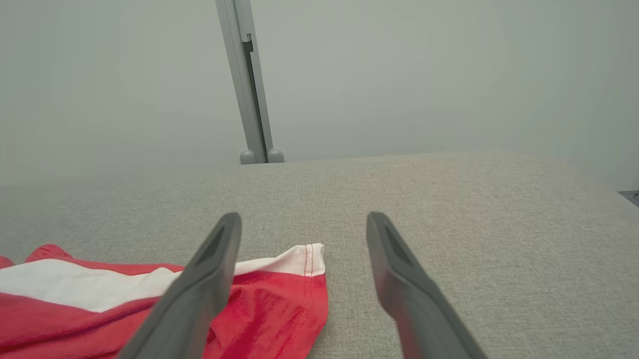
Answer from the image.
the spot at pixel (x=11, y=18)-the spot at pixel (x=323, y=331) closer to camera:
The spot at pixel (x=323, y=331)
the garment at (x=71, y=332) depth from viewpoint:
18.0cm
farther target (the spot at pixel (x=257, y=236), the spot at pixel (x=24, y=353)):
The spot at pixel (x=257, y=236)
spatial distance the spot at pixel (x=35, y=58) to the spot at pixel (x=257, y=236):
77.9cm
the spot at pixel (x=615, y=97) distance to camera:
72.1cm
